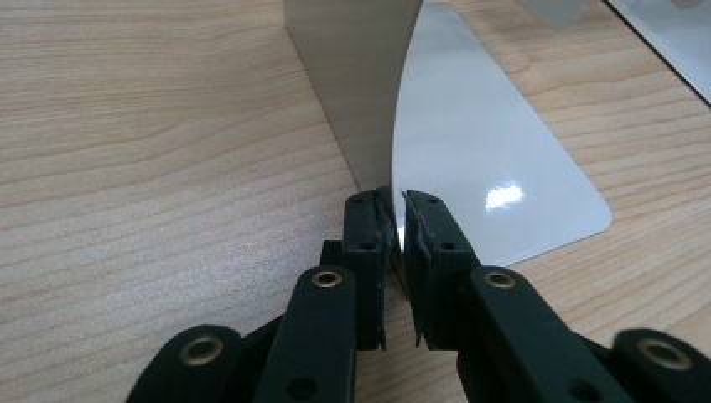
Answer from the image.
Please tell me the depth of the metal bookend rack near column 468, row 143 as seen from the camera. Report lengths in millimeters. 143mm from the camera.
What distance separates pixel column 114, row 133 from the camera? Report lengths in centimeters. I'd estimate 12.7cm.
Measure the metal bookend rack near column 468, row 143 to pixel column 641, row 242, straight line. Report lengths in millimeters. Best guess: 69mm.
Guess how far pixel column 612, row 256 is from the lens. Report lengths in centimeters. Pixel column 612, row 256 sits about 12.3cm away.
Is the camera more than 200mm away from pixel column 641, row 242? No
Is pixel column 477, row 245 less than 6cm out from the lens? No
